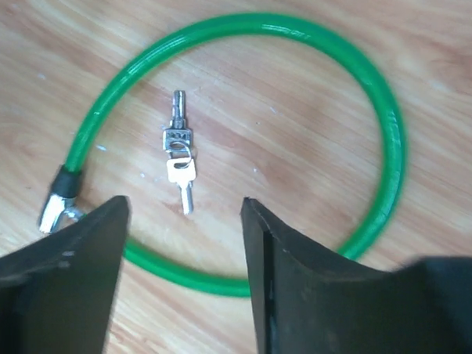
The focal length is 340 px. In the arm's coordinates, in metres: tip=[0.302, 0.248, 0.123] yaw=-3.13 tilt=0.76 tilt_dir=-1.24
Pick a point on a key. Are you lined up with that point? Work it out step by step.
Key: pixel (181, 174)
Spot straight below the gripper: (223, 171)
Offset right in the picture ≈ -0.029 m
Offset up in the picture ≈ -0.003 m
Picture right, in the arm's axes = (cos(yaw), sin(yaw)) = (cos(-3.13), sin(-3.13)) = (-1.000, -0.012)
Picture up, in the arm's axes = (-sin(yaw), cos(yaw)) = (0.012, -1.000)
Move = offset right × picture right + offset up × picture up = -0.029 × (-1.000, -0.012) + (-0.003) × (0.012, -1.000) = (0.029, 0.003) m
Goal = tip + move = (0.302, 0.248) + (0.029, 0.003) = (0.331, 0.251) m
Length of the move = √(0.029² + 0.003²) = 0.029 m
Lined up (within 0.02 m)? 0.029 ≥ 0.02, so no
